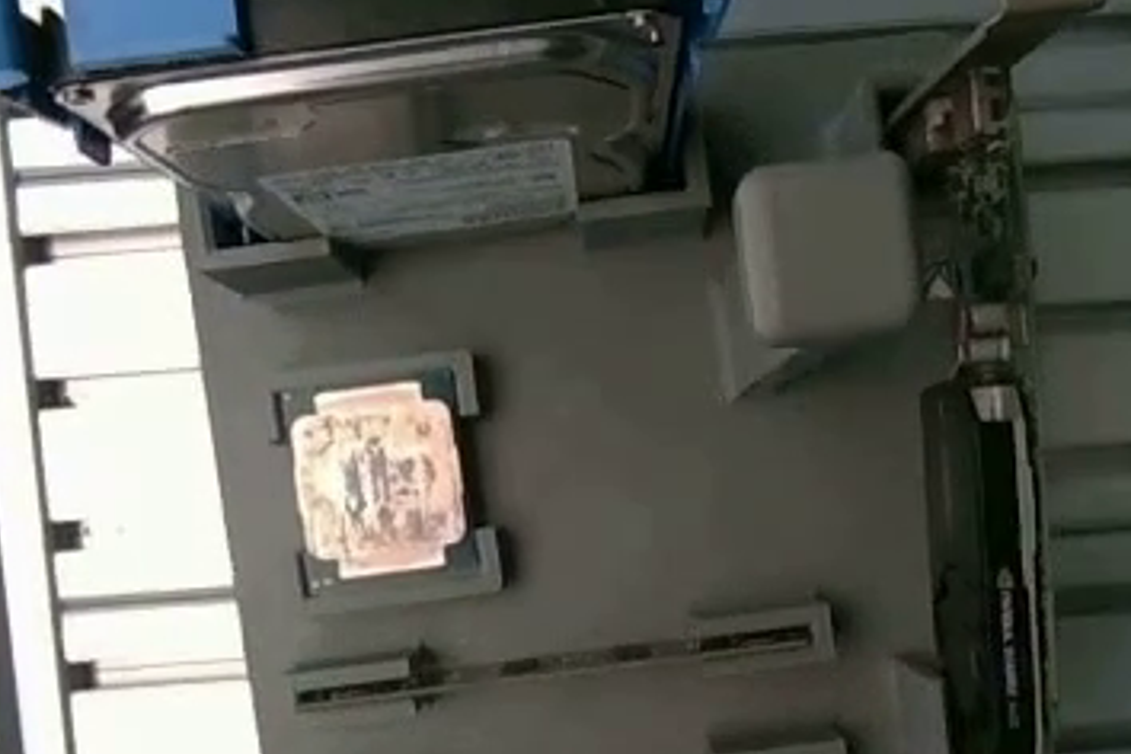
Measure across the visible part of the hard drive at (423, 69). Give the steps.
Physical size ~ 11.2 cm
Edge pixels: (35, 110), (702, 41)
Apparent size = sqrt((702 - 35)**2 + (110 - 41)**2) = 671 px
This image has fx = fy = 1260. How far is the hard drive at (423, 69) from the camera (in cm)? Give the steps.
Depth = focal length * physical size / apparent size = 1260 * 11.2 / 671 = 21.0 cm
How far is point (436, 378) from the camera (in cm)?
33.3
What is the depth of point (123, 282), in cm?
34.8
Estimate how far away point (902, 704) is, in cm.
34.7
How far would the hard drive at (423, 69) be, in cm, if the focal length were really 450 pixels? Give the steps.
Depth = focal length * physical size / apparent size = 450 * 11.2 / 671 = 7.5 cm
